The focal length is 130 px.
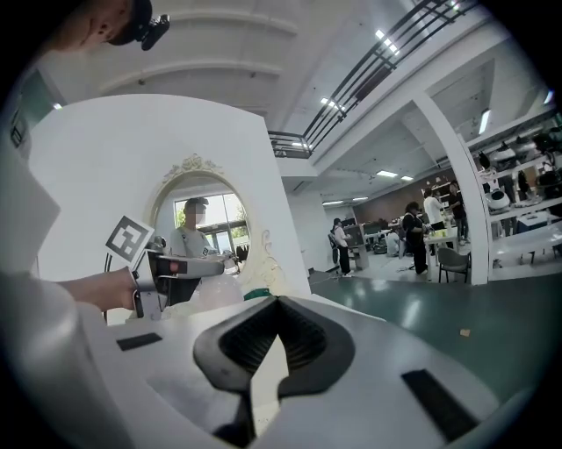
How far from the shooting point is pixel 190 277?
0.170m

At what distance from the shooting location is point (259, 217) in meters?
0.631

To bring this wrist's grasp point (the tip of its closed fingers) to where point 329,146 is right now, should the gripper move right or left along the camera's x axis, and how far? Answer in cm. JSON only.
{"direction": "right", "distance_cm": 91.4}

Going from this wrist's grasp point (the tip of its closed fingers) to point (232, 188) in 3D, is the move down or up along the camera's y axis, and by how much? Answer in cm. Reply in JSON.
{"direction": "up", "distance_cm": 24.9}

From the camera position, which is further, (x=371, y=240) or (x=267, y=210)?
(x=371, y=240)

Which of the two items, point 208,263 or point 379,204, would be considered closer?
point 208,263

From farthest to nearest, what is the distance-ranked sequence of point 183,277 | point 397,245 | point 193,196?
point 397,245
point 193,196
point 183,277

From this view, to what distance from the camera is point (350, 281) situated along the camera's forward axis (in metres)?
2.459

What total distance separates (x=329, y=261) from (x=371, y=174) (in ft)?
10.377

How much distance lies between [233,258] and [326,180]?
3.326 m

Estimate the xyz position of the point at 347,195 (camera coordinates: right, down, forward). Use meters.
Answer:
(2.594, -1.301, 4.856)

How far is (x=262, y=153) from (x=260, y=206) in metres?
0.363

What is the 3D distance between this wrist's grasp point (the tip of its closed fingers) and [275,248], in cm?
53.3

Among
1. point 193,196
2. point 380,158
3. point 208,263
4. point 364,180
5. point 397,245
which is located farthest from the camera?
point 364,180

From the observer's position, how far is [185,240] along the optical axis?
0.517 m

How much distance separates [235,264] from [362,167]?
4002 millimetres

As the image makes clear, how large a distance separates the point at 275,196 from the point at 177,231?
1.682 feet

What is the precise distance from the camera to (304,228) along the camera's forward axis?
12.856 ft

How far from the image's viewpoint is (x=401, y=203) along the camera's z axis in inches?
158.77

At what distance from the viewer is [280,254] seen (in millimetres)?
644

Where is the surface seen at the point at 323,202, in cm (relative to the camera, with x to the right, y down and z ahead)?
(154.2, -98.4, 471.1)

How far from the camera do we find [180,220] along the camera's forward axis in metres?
0.517

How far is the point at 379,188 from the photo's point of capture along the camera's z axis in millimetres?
4881

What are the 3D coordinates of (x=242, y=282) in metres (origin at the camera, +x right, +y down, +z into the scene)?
(-0.169, 0.235, 0.539)

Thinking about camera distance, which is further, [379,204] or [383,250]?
[379,204]

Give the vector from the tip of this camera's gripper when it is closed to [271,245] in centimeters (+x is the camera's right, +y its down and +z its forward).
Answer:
(-4.1, 2.6, 52.5)

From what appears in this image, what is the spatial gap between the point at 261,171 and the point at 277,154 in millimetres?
2395
